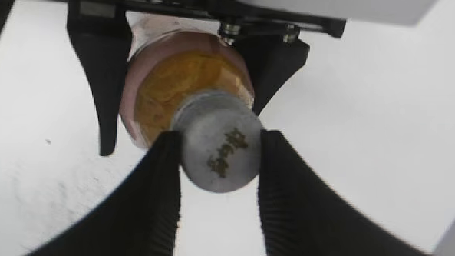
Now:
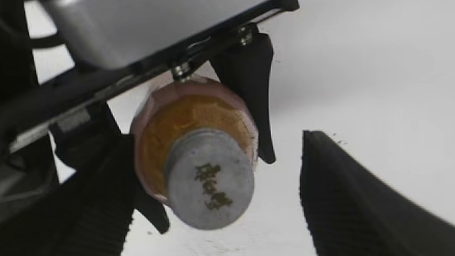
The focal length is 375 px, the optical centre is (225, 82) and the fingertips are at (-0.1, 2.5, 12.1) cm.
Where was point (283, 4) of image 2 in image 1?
[328, 27]
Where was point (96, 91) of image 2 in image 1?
out of view
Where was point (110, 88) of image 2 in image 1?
[144, 1]
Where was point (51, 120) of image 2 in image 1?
out of view
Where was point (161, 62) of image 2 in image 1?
[215, 10]
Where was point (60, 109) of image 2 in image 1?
out of view
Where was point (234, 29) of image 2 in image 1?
[284, 23]
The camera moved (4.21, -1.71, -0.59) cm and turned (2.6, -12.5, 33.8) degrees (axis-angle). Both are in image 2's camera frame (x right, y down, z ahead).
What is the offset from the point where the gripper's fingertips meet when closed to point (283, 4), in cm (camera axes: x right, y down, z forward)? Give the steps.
Match in image 1: (328, 27)
Lens distortion: small
With the camera's turn undone = (328, 27) rotated by (-2.6, 12.5, -33.8) degrees = (368, -36)
Shift in x = 368 - 283 = 85 px
Pixels from centre = 368 - 225 = 143 px
Depth = (focal length · move right - pixels from centre · move ahead) / shift = (375 · 4.21 - 143 · (-0.59)) / 85 = (1578.75 - (-84.37)) / 85 = 1663.12 / 85 = 19.6 cm
Right of the camera = (x - centre x) · depth / focal length = (283 - 225) · 19.6 / 375 = 3.0 cm
Down from the camera = (y - centre y) · depth / focal length = (4 - 82) · 19.6 / 375 = -4.1 cm
Offset = (right, down, depth) - fingertips = (3.0, -4.1, 19.6) - (-0.1, 2.5, 12.1) = (3.1, -6.6, 7.5) cm
Between the fingers? no
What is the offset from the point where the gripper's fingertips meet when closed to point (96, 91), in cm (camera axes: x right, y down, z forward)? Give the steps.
Match in image 1: out of view, so can't triangulate
Depth ≈ 16.0 cm
Right of the camera = (x - centre x) · depth / focal length = (96 - 225) · 16.0 / 375 = -5.5 cm
Down from the camera = (y - centre y) · depth / focal length = (91 - 82) · 16.0 / 375 = 0.4 cm
Offset = (right, down, depth) - fingertips = (-5.5, 0.4, 16.0) - (-0.1, 2.5, 12.1) = (-5.4, -2.1, 3.9) cm
Between the fingers? no
